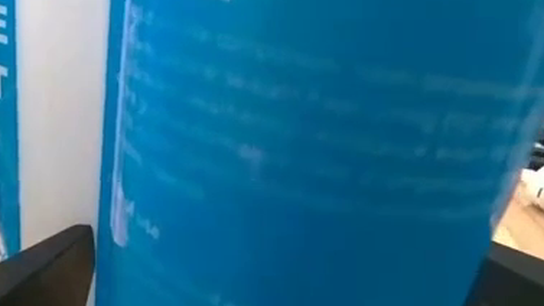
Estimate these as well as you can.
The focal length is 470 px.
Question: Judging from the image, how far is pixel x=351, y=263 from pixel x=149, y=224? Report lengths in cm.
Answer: 3.0 cm or so.

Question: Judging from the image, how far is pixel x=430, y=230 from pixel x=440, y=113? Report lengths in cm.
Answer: 1.7 cm or so.

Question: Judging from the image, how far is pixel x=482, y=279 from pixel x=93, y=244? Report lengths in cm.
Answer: 8.0 cm or so.

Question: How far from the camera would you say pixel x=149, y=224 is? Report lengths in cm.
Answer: Around 6.9 cm.

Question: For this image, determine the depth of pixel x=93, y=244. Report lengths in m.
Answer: Depth: 0.102 m.

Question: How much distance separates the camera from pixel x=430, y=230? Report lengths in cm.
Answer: Pixel x=430, y=230 sits about 6.4 cm away.

